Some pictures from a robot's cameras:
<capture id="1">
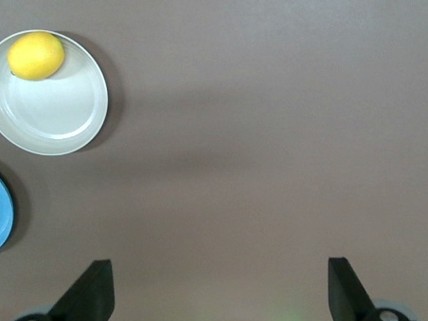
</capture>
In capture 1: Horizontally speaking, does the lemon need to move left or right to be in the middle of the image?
right
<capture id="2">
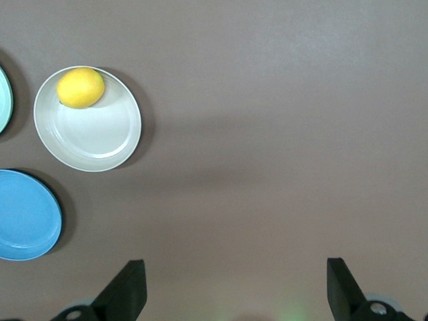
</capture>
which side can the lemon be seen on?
left
